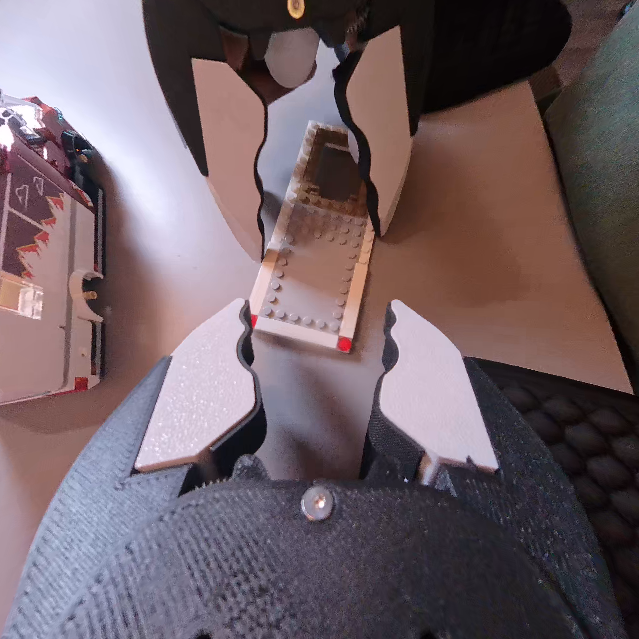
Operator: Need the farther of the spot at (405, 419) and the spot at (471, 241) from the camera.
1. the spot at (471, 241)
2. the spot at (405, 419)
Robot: 1.
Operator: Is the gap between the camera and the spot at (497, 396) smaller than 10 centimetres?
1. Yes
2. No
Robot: 1.
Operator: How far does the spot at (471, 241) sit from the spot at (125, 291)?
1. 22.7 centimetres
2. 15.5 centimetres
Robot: 1.
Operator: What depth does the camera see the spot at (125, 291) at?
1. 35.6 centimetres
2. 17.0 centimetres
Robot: 2.
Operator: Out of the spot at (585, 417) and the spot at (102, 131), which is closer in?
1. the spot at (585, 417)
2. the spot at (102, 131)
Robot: 1.
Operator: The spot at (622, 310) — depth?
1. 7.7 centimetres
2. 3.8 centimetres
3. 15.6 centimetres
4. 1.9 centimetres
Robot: 3.
